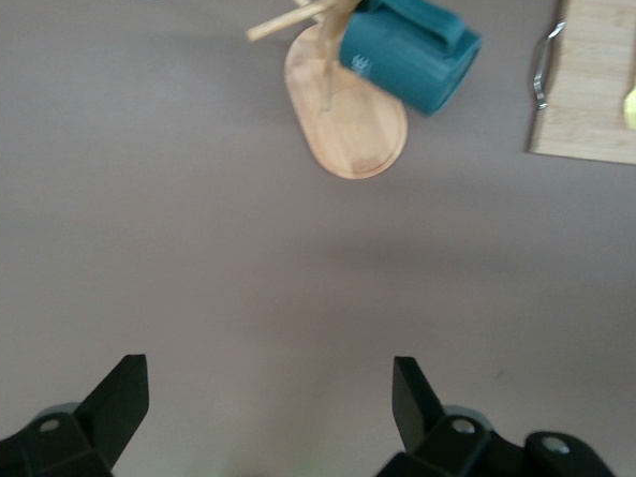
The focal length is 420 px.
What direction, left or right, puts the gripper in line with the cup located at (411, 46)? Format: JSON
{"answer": "right"}
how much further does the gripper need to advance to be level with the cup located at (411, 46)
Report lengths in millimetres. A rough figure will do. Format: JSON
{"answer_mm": 178}
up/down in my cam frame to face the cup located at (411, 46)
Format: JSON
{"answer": "up"}
